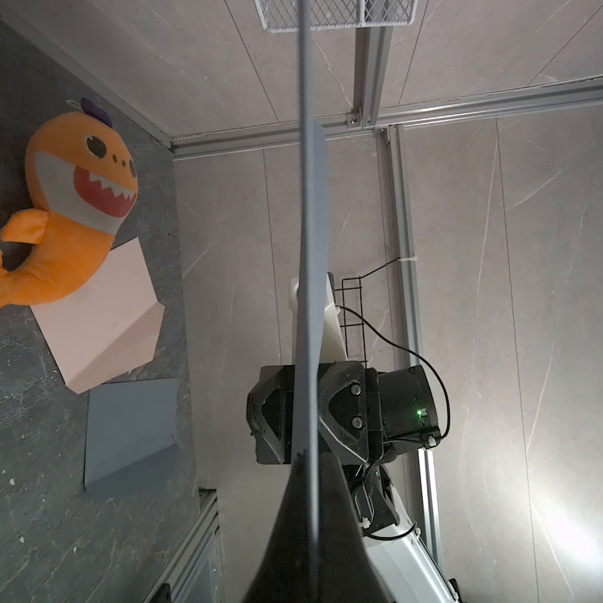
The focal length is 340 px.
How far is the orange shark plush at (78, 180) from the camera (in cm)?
35.5
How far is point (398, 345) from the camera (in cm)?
74.0
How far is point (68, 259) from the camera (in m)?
0.359
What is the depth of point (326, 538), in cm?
6.7
